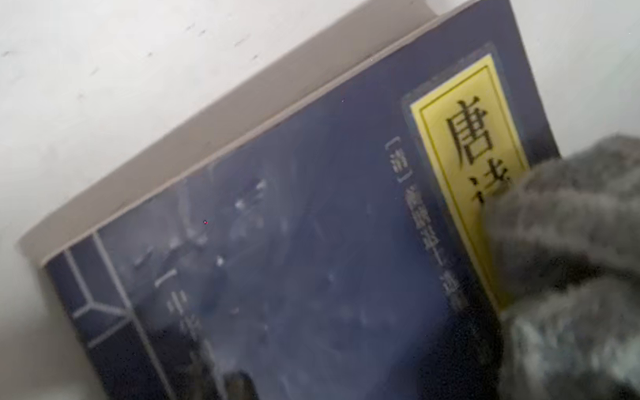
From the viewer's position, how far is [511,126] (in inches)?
6.66

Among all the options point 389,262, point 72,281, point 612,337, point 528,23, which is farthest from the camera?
point 528,23

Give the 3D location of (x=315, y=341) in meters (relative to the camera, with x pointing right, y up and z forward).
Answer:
(-0.002, -0.029, 0.128)

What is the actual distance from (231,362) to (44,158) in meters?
0.054

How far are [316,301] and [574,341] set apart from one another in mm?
50

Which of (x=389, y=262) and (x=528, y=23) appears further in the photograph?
(x=528, y=23)

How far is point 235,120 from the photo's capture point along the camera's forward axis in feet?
0.400

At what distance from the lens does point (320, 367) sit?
0.427ft

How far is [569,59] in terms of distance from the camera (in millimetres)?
203

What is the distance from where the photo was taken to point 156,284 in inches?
4.04

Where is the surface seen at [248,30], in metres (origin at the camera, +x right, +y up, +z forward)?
(-0.018, 0.039, 0.126)

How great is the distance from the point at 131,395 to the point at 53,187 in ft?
0.128

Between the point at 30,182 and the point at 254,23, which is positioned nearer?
the point at 30,182

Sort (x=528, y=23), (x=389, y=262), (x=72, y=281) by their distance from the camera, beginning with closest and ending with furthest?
(x=72, y=281) < (x=389, y=262) < (x=528, y=23)

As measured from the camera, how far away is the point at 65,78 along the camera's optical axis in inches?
3.88

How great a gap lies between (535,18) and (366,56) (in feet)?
0.261

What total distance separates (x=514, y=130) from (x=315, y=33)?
2.70 inches

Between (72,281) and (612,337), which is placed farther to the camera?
(612,337)

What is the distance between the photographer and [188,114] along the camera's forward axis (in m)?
0.115

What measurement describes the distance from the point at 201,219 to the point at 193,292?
0.045ft

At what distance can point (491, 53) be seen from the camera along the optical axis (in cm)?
16.4

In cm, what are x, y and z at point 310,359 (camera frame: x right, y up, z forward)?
(-0.4, -3.2, 12.8)

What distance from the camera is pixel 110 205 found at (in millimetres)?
103
